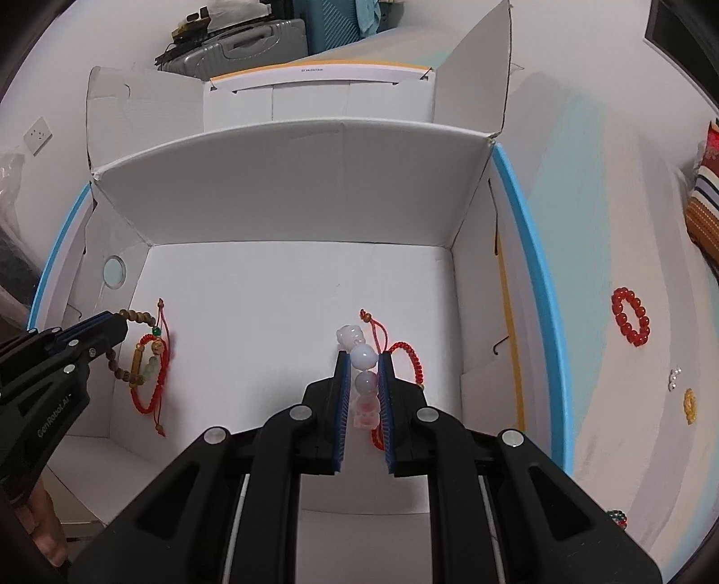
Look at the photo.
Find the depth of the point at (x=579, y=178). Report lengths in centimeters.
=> Approximately 34.8 cm.
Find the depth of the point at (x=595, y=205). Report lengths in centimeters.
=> Approximately 31.6 cm.
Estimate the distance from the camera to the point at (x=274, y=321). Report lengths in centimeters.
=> Approximately 21.3 cm.
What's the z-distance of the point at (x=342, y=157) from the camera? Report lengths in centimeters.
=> Approximately 16.3 cm.
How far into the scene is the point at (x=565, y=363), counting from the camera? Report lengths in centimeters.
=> Approximately 8.5 cm.
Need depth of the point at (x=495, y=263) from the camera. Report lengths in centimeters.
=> Approximately 14.5 cm.
